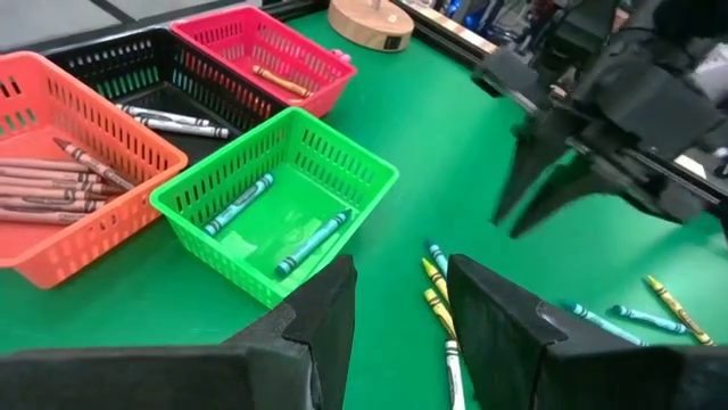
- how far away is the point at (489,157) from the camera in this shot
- Around 47.5 cm.
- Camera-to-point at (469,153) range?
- Around 46.7 cm.
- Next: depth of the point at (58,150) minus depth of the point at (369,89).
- Around -21.3 cm.
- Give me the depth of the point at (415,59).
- Around 59.2 cm.
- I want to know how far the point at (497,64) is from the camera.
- Around 24.7 cm.
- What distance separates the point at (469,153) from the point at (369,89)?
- Around 15.7 cm.
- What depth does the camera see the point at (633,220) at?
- Around 48.6 cm.
